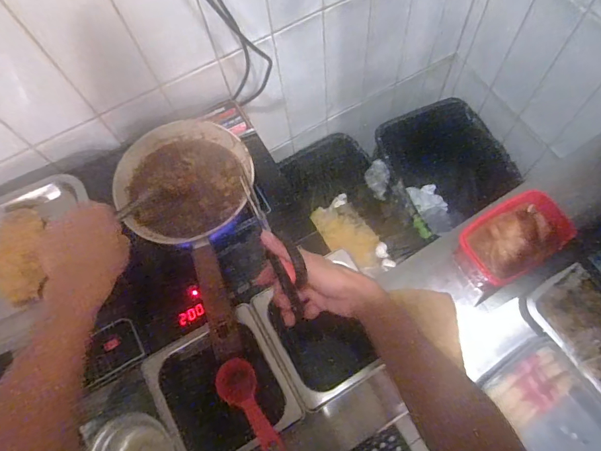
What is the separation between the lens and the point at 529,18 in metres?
0.809

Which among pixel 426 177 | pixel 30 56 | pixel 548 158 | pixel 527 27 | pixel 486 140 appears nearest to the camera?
pixel 30 56

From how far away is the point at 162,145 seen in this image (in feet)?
2.268

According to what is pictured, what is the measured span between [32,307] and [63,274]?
0.056 meters

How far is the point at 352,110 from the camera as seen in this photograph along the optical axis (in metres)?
1.028

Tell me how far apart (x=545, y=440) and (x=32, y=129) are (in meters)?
0.827

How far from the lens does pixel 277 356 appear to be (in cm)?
56.8

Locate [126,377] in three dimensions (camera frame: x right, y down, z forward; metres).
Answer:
(-0.242, 0.213, 0.606)

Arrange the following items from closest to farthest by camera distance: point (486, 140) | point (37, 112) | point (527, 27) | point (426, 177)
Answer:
1. point (37, 112)
2. point (527, 27)
3. point (486, 140)
4. point (426, 177)

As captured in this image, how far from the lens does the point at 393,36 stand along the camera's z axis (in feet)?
2.903

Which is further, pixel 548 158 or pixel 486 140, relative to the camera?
pixel 486 140

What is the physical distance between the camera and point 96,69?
1.987 feet

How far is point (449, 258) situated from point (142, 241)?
1.586 feet

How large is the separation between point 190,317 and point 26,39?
402 millimetres

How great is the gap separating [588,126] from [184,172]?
820 millimetres

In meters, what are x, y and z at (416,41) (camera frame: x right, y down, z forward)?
(0.268, -0.425, 0.938)

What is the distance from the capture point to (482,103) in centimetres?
106.9

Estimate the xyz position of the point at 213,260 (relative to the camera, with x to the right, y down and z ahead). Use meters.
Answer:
(-0.121, 0.049, 0.598)

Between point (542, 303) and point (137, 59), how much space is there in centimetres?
69.1

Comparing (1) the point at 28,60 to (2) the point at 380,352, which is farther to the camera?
(1) the point at 28,60

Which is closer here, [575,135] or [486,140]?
[575,135]

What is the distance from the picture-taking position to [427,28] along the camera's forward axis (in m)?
0.919

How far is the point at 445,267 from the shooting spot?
0.676 metres
